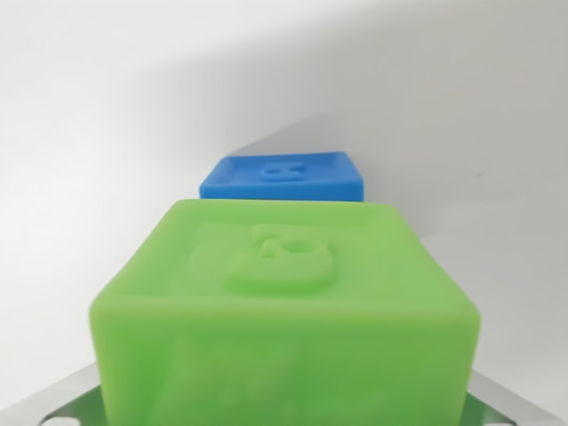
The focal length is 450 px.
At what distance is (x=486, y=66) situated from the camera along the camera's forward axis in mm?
181

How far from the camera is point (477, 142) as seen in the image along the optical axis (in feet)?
0.621

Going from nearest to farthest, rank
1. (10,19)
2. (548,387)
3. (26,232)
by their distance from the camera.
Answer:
(10,19) < (26,232) < (548,387)

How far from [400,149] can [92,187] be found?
0.436 ft

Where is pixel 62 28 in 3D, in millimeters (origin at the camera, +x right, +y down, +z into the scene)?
(-89, -72, 177)

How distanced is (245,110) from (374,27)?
0.060 m

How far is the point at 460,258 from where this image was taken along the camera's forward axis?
0.204 m

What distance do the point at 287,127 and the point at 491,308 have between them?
0.127m

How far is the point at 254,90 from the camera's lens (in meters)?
0.183

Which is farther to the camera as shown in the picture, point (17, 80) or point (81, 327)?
point (81, 327)

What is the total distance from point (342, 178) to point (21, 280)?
0.159 meters

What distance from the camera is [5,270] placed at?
0.676ft

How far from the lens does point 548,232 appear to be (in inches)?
7.91

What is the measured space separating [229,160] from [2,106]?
9.5 centimetres

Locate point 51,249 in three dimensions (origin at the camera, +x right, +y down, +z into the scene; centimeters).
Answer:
(-10.7, 1.6, 20.3)

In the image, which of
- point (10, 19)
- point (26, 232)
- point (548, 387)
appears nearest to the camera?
point (10, 19)

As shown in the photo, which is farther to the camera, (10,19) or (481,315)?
(481,315)

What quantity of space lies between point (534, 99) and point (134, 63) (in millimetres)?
162

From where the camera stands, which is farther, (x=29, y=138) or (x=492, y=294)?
(x=492, y=294)

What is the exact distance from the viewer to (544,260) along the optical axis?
205 millimetres

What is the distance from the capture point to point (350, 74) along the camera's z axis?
7.14 inches

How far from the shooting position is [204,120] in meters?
0.186

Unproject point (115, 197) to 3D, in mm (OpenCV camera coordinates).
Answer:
(-76, -7, 196)
